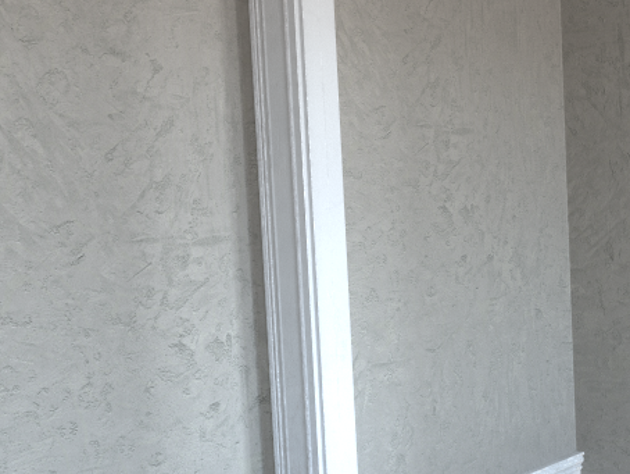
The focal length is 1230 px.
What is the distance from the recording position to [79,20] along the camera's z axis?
3.85 metres

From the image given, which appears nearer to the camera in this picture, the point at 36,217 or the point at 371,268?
the point at 36,217

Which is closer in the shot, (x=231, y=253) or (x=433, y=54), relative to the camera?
(x=231, y=253)

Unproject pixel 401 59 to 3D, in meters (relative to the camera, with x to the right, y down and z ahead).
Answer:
(0.36, -0.73, 5.12)

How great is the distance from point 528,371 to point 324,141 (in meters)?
2.11

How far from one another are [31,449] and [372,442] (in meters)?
1.63

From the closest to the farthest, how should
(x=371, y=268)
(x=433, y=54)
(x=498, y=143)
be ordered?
(x=371, y=268)
(x=433, y=54)
(x=498, y=143)

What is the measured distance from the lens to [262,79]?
429 centimetres

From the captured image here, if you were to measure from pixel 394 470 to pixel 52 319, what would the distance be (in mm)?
1815

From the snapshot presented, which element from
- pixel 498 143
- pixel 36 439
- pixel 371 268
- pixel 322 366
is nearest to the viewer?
pixel 36 439

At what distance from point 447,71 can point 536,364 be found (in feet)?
5.02

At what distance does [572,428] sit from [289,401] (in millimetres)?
2405

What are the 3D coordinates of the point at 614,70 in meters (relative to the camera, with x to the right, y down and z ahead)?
(1.47, -0.83, 6.00)

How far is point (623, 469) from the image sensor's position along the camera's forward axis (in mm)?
6038

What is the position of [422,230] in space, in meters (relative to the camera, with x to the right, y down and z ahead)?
(0.45, -0.03, 5.20)

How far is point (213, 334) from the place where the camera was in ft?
13.9

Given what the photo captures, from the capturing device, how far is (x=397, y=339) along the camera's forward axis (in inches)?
198

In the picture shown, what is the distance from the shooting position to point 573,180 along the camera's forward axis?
6161mm

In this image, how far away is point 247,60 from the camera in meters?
4.36

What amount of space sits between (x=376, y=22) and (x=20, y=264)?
1957 mm

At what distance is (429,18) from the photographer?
17.3 ft

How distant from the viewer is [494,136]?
566cm

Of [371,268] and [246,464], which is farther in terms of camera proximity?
[371,268]
